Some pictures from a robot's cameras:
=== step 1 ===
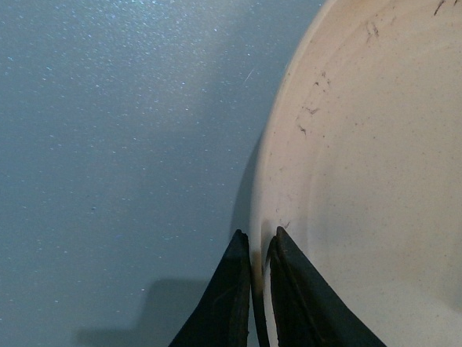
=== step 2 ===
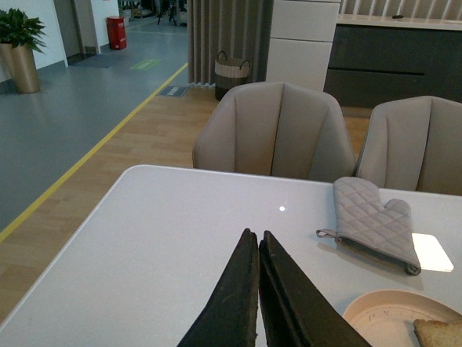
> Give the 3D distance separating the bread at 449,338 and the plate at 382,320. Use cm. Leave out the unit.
7.9
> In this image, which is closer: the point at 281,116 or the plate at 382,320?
plate at 382,320
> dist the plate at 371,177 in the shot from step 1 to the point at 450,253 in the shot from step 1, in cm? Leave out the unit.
5.1
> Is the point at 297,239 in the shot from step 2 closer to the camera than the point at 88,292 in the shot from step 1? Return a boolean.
False
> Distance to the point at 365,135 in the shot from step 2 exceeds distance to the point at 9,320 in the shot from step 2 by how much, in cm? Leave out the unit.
43.7
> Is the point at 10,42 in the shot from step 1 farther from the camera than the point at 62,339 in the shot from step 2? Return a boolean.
False
